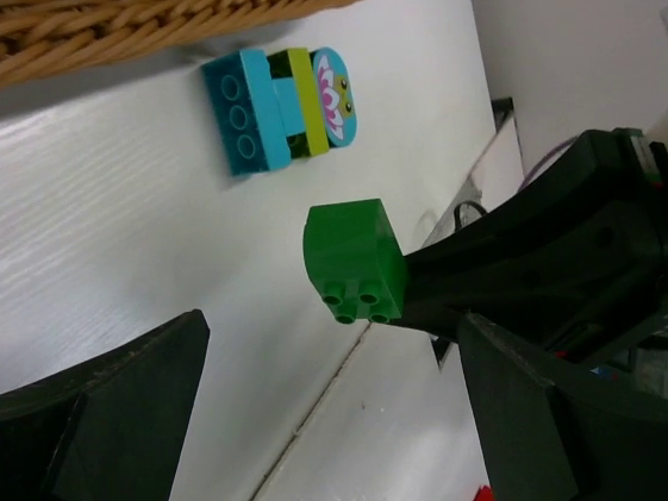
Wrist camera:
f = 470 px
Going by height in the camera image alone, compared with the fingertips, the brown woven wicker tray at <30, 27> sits higher.
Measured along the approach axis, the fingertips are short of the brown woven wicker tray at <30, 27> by 6.1 cm.
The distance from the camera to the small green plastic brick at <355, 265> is 18.5 cm.
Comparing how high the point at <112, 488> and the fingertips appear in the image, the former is lower.
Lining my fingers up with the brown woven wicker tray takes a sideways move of 8.8 cm to the left.
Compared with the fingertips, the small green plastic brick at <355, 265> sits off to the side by 0.9 cm to the right.
